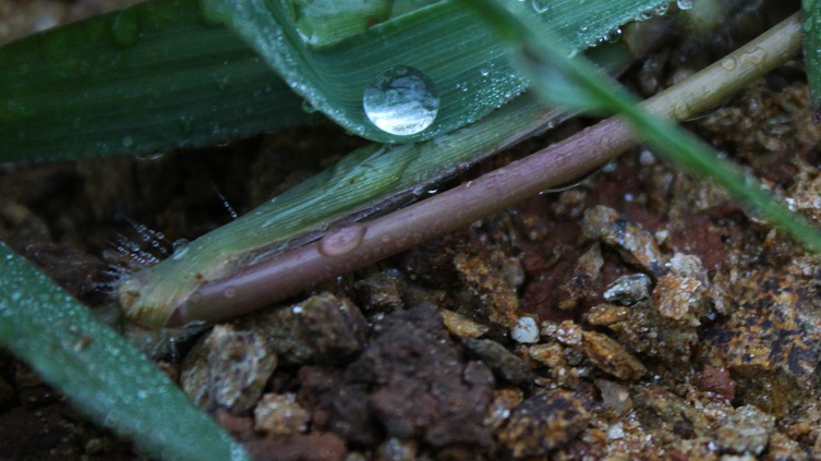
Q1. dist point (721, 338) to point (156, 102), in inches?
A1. 1.7

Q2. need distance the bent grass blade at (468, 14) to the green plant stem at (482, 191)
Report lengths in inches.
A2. 0.5

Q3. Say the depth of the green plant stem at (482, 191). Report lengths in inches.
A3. 4.3

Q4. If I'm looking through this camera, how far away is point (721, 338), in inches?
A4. 4.4

